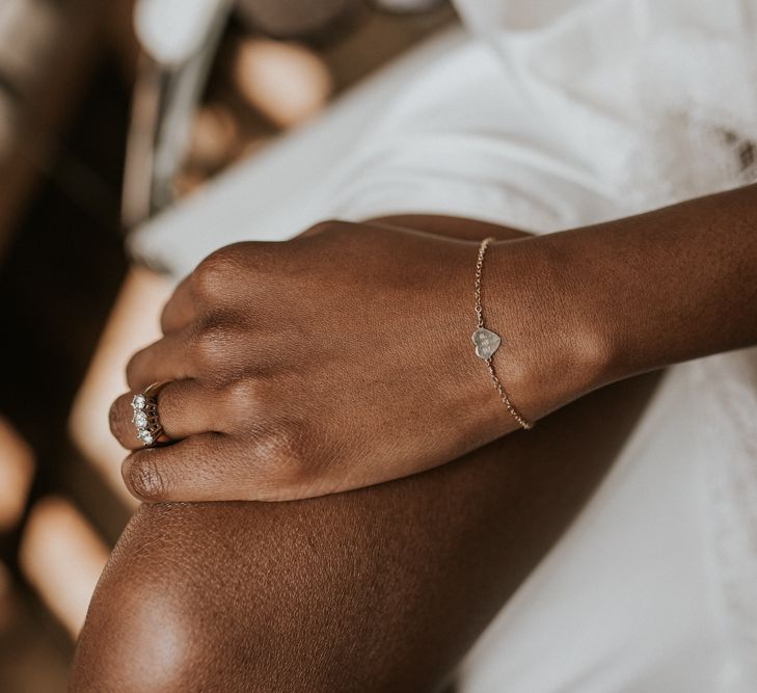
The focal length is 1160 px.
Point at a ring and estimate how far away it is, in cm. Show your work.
Location: (147, 416)
Opposite edges: (147, 385), (149, 447)
Size in pixels = √((149 − 147)² + (447 − 385)²) = 62 px
Physical size ≈ 1.9 cm
Depth = focal length × physical size ÷ size in pixels = 1160 × 1.9 ÷ 62 = 35.5 cm
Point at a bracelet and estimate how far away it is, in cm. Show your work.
Location: (491, 340)
Opposite edges: (481, 242), (522, 427)
Size in pixels = √((522 − 481)² + (427 − 242)²) = 189 px
Physical size ≈ 5.7 cm
Depth = focal length × physical size ÷ size in pixels = 1160 × 5.7 ÷ 189 = 35.0 cm
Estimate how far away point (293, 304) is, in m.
0.356
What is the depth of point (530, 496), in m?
0.377
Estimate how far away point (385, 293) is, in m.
0.357
